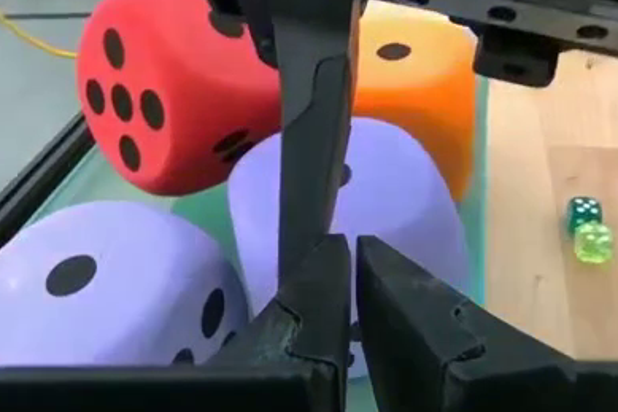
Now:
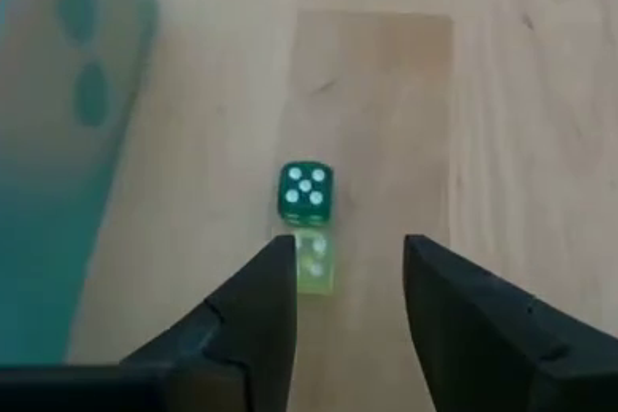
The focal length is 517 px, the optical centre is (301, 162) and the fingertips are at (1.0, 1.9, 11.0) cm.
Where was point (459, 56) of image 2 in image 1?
out of view
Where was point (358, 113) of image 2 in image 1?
[595, 188]
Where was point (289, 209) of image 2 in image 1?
[579, 216]
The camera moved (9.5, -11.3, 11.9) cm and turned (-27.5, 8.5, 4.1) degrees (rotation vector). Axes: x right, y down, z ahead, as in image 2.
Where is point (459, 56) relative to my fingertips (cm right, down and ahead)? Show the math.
Same point in image 1: out of view, so can't triangulate
Depth: about 14.6 cm
Right of the camera = (x - centre x) * depth / focal length = (459 - 301) * 14.6 / 517 = 4.5 cm
Down from the camera = (y - centre y) * depth / focal length = (56 - 162) * 14.6 / 517 = -3.0 cm
Offset = (right, down, depth) - fingertips = (4.5, -3.0, 14.6) - (1.0, 1.9, 11.0) = (3.5, -4.9, 3.6) cm
If I closed now, would that point be between the fingertips? no
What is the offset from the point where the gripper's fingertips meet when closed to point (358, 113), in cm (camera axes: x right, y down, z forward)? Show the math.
Same point in image 1: (595, 188)
Lens distortion: small
Corrected for the turn = (595, 188) rotated by (27.5, -8.5, -4.1) degrees = (516, -88)
Shift in y = -88 - 113 = -201 px
Pixels from centre = -88 - 162 = -250 px
Depth = (focal length * move down - pixels from centre * move ahead) / shift = (517 * (-11.3) - (-250) * 11.9) / (-201) = (-5842.1 - (-2975)) / (-201) = -2867.1 / (-201) = 14.3 cm
Right of the camera = (x - centre x) * depth / focal length = (358 - 301) * 14.3 / 517 = 1.6 cm
Down from the camera = (y - centre y) * depth / focal length = (113 - 162) * 14.3 / 517 = -1.4 cm
Offset = (right, down, depth) - fingertips = (1.6, -1.4, 14.3) - (1.0, 1.9, 11.0) = (0.6, -3.3, 3.3) cm
If I closed now, would that point be between the fingertips? no
